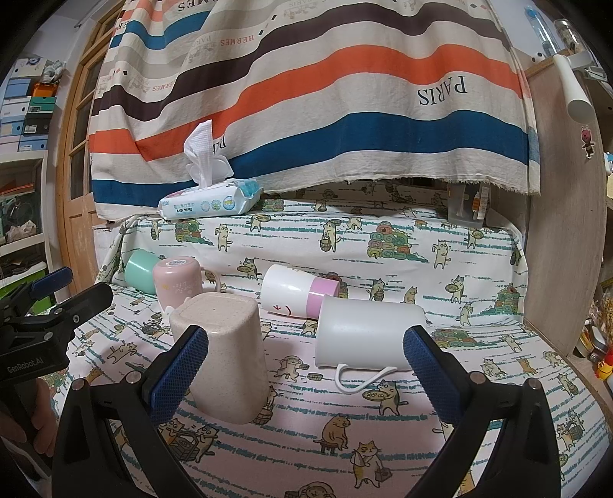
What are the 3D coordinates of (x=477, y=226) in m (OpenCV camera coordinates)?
(0.304, -0.058, 0.337)

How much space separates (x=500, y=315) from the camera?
1.141ft

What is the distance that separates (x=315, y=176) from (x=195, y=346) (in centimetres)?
39.4

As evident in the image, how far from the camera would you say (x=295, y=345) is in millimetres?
291

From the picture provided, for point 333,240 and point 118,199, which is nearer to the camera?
point 333,240

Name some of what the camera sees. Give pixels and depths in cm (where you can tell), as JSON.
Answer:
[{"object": "mint cup", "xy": [140, 270], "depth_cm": 40.7}, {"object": "wooden panel", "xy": [563, 229]}, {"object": "pink cup", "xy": [175, 281], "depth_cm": 30.5}, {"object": "beige speckled cup", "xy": [224, 352], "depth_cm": 14.6}, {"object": "pink band", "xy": [322, 296]}, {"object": "white mug", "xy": [367, 333], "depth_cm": 21.3}]

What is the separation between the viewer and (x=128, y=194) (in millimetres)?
452

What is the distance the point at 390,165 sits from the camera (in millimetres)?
334

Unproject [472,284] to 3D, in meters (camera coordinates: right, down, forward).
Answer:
(0.310, 0.048, 0.359)

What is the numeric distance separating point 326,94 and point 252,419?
476 mm

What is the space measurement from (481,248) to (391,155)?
23.4 cm

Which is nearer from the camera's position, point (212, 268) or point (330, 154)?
point (330, 154)

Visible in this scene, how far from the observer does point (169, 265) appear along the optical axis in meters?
0.320

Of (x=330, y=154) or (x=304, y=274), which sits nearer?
(x=304, y=274)

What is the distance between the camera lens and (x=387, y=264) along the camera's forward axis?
38.0 centimetres

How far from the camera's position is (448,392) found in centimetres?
5.9

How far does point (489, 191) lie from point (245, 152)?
49.1 centimetres

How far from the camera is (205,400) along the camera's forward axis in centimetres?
16.0
